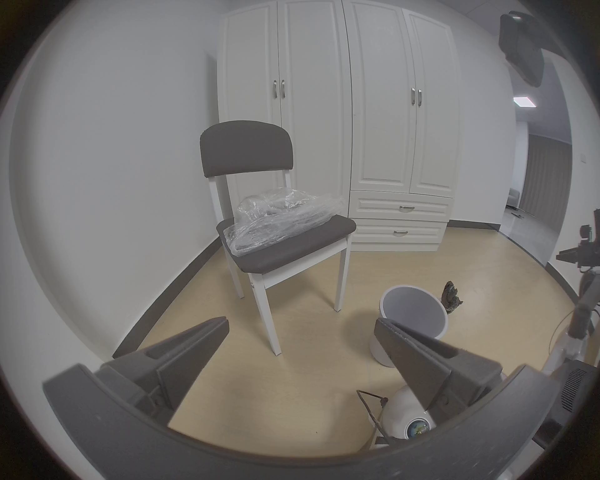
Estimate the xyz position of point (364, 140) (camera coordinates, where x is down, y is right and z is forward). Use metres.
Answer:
(-0.568, 0.368, 0.794)

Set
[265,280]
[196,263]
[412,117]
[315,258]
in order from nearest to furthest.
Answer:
[265,280] → [315,258] → [412,117] → [196,263]

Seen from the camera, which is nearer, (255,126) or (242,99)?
(255,126)

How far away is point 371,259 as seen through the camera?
1052mm

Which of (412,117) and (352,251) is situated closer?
(412,117)

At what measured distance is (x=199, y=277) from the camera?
951 mm

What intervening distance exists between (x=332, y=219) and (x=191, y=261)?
3.085ft

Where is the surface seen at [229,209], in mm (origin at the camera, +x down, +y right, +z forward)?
(-271, -613, 1342)

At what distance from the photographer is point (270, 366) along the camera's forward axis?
49.1 centimetres

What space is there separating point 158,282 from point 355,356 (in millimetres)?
988

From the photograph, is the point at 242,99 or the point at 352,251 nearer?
the point at 242,99

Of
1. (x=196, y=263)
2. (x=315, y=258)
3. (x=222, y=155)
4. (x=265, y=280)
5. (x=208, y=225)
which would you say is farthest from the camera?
(x=208, y=225)

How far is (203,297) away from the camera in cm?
79.2

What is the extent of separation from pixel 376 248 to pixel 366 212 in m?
0.302

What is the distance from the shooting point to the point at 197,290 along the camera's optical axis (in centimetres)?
83.8

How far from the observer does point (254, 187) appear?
3.264 feet

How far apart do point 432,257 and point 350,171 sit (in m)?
0.902

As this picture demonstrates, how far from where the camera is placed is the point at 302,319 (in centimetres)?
68.2

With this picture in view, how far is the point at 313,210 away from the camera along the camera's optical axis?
0.465 meters

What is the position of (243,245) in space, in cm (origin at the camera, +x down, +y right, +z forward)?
(1.1, -12.2, 34.3)

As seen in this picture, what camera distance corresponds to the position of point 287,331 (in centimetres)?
62.8

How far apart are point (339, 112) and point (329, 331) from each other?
109.5 centimetres

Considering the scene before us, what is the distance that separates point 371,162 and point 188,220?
3.901 ft
